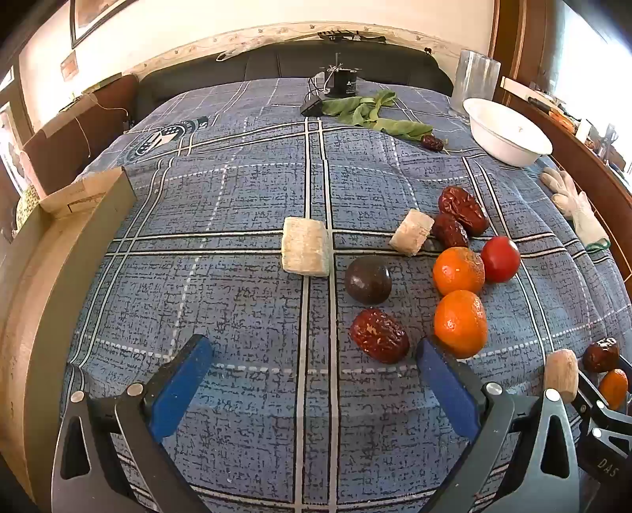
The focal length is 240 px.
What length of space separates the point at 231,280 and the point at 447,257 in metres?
0.123

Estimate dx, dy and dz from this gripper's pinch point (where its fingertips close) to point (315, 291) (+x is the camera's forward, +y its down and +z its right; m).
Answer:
(0.002, -0.020, 0.001)

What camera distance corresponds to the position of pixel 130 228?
16.6 centimetres

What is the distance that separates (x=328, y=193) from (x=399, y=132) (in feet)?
0.489

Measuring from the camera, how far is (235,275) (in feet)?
0.454

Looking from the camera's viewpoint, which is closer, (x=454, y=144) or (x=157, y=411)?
(x=157, y=411)

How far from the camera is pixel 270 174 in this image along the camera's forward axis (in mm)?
185

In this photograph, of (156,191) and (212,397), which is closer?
(212,397)

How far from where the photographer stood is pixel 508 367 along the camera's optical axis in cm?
9.8

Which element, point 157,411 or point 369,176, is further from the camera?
point 369,176

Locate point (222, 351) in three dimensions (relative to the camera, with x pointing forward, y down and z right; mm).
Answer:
(111, 43, -47)

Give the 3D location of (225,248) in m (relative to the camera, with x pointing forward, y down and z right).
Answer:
(0.151, -0.011, -0.058)

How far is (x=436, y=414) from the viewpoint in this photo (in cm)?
8.8

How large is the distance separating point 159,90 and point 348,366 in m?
1.688

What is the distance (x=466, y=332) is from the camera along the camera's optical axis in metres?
0.087

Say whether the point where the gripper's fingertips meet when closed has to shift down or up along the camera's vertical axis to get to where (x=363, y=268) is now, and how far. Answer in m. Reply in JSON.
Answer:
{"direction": "up", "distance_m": 0.033}

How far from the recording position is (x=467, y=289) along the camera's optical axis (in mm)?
111

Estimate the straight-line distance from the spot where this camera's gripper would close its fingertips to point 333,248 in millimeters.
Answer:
50

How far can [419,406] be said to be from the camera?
0.303 feet

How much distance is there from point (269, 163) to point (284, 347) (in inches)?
6.03

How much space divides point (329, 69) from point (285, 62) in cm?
87.3

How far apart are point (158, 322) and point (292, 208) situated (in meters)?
0.118

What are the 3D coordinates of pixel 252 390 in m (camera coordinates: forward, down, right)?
(0.099, 0.058, -0.029)

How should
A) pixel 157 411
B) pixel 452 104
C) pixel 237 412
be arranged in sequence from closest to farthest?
pixel 157 411, pixel 237 412, pixel 452 104

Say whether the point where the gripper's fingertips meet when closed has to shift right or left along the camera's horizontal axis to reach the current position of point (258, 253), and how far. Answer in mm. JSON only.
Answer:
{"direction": "left", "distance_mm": 35}

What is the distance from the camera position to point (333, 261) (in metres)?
0.145

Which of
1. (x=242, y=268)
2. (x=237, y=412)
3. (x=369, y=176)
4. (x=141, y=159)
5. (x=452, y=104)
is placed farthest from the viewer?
(x=452, y=104)
